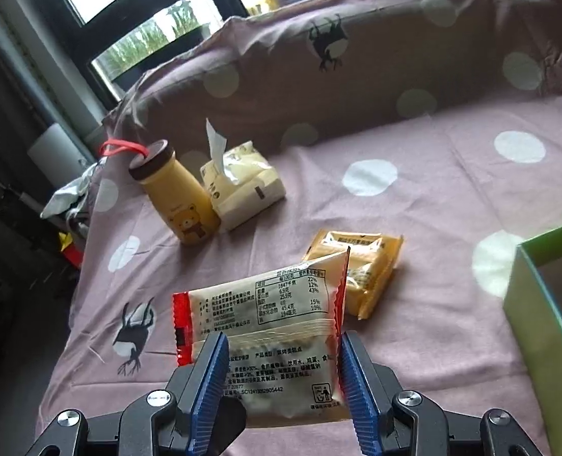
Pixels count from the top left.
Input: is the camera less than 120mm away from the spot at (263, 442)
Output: nope
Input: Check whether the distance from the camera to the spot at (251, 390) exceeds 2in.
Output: yep
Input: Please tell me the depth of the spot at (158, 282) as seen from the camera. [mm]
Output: 380mm
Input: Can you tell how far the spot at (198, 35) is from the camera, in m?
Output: 1.039m
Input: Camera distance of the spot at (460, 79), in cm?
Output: 40.3cm
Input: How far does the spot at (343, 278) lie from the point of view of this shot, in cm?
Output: 11.9cm
